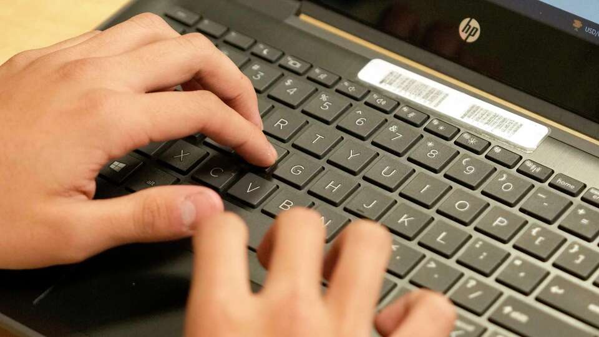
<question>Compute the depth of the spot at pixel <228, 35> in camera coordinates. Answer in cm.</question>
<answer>63.5</answer>
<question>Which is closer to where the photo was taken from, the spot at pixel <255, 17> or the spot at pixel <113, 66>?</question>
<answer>spot at pixel <113, 66></answer>
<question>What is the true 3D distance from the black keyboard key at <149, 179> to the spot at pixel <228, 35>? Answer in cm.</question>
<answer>10.3</answer>
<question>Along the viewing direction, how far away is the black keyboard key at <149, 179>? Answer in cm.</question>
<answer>56.5</answer>
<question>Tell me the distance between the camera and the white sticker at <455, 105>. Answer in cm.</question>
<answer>59.8</answer>
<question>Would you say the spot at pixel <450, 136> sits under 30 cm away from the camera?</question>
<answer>No.</answer>
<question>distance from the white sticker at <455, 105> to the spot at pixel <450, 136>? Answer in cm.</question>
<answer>2.4</answer>
